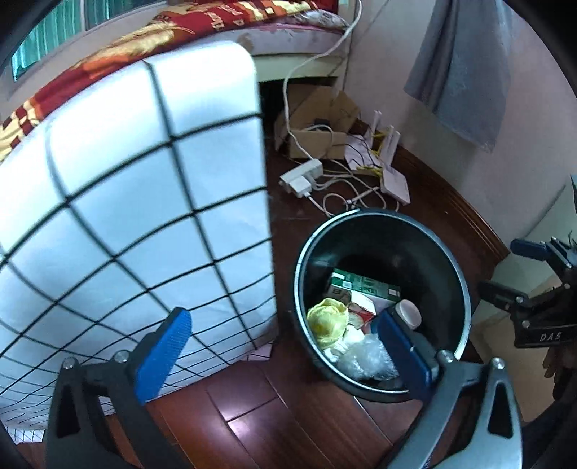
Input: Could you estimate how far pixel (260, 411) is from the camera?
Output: 0.332 meters, roughly.
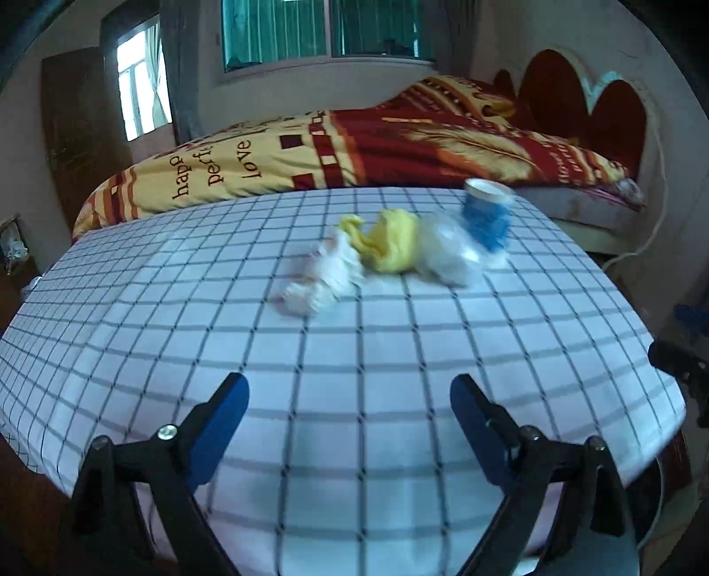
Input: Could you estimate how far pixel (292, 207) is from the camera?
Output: 0.423 meters, roughly.
